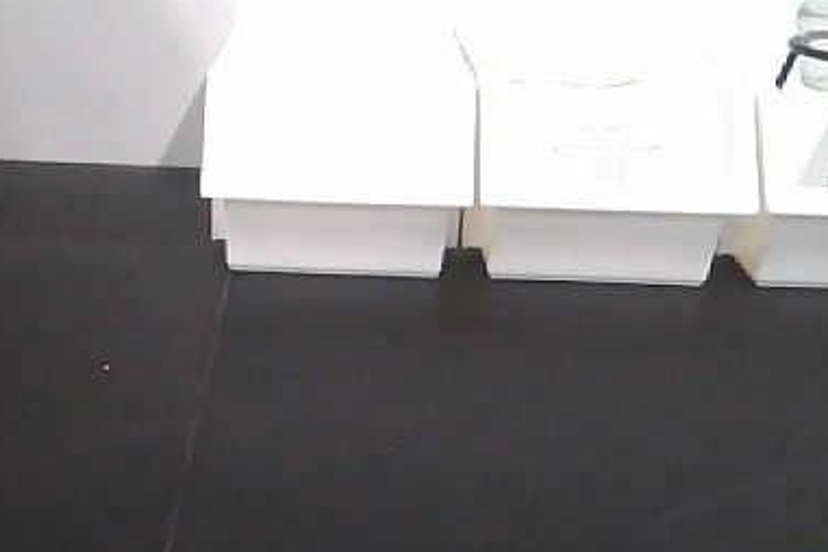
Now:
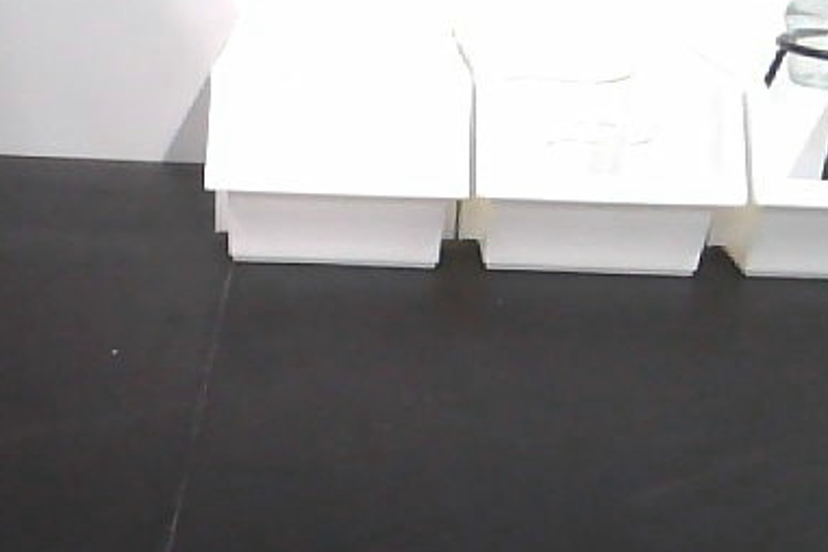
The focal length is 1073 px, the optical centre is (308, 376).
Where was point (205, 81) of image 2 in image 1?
[201, 83]
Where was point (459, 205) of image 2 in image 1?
[462, 213]
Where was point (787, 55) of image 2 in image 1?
[799, 58]
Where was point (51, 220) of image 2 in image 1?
[43, 228]
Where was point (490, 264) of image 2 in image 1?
[493, 273]
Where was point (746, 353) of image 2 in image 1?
[760, 367]
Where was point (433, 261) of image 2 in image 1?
[436, 271]
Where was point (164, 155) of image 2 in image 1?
[159, 159]
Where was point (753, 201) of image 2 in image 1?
[765, 209]
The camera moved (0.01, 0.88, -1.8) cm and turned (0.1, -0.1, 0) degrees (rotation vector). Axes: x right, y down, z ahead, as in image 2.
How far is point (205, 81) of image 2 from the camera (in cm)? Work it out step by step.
Same point in image 1: (201, 83)
Lens distortion: small
With the camera's turn undone = (201, 83) rotated by (-0.1, 0.1, 0) degrees = (203, 85)
Disparity in y = 85 - 81 = 4 px, too small to triangulate
Depth by eye ≈ 81.8 cm
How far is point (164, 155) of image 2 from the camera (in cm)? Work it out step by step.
Same point in image 1: (159, 159)
Lens distortion: small
With the camera's turn undone = (159, 159) rotated by (-0.1, 0.1, 0) degrees = (161, 161)
Disparity in y = 161 - 155 = 6 px, too small to triangulate
Depth by eye ≈ 84.5 cm
